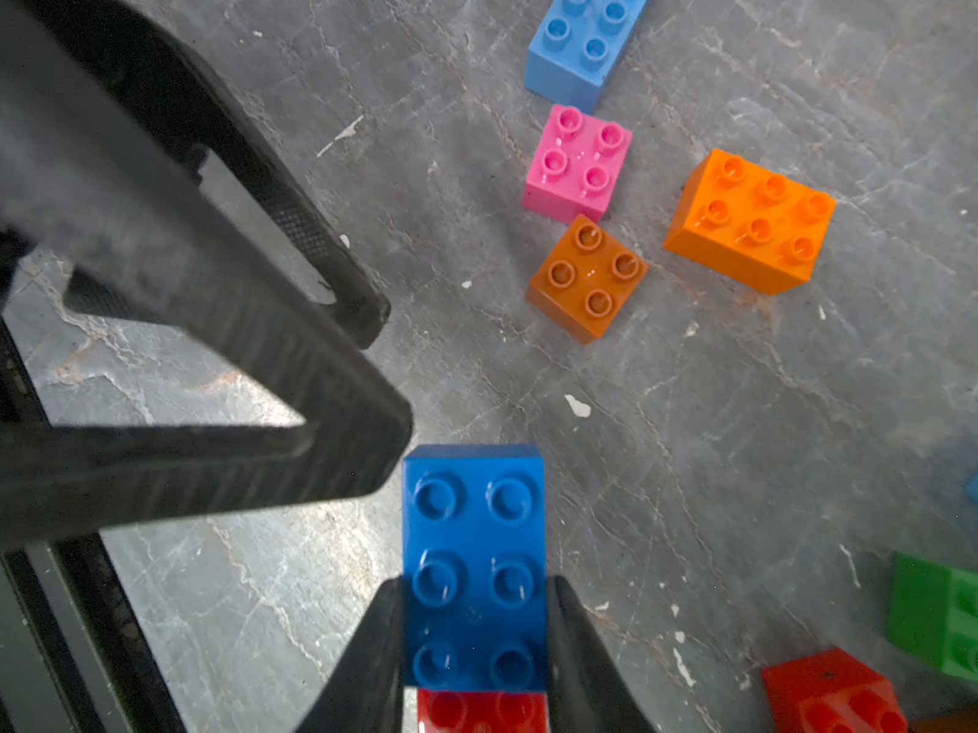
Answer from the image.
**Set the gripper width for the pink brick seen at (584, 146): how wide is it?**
3.0 centimetres

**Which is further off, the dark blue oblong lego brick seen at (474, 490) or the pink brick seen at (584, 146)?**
The pink brick

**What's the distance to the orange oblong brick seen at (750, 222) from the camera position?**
14.6 centimetres

